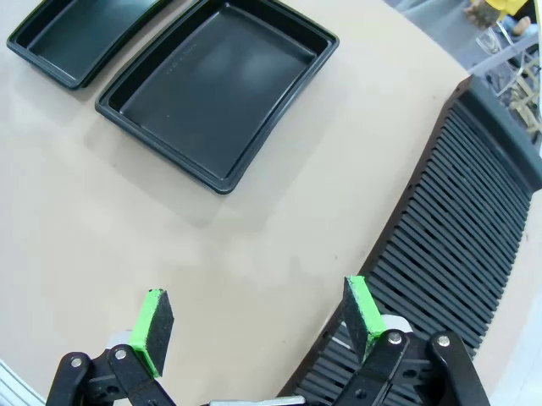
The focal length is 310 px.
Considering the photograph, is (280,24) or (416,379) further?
(280,24)

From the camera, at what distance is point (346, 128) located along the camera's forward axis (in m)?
0.281

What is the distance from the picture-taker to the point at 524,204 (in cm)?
29.7

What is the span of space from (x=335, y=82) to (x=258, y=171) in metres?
0.124

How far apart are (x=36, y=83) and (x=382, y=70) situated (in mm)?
368

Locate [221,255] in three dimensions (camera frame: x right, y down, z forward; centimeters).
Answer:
(-4.1, 3.7, 24.5)

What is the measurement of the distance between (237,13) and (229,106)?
0.377 ft

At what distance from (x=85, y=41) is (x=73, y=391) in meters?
0.314

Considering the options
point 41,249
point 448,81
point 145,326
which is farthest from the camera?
point 448,81

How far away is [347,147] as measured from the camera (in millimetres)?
279

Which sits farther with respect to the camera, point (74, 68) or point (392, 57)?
point (392, 57)

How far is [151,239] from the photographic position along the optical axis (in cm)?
23.6

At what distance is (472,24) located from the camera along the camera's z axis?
2.303 feet

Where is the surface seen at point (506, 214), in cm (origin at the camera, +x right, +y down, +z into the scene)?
(27.6, 0.5, 28.8)

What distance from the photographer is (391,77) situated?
0.303 m

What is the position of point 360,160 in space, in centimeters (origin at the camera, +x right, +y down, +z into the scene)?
(8.3, -4.7, 27.9)

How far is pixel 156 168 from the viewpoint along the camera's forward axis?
244 mm

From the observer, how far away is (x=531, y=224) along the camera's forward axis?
0.328 meters

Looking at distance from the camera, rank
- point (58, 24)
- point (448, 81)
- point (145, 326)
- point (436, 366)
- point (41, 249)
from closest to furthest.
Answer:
point (436, 366), point (145, 326), point (41, 249), point (58, 24), point (448, 81)

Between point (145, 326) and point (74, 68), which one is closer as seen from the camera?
point (145, 326)

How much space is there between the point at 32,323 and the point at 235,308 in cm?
19.0

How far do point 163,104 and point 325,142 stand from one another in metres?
0.149

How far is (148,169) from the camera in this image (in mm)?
242
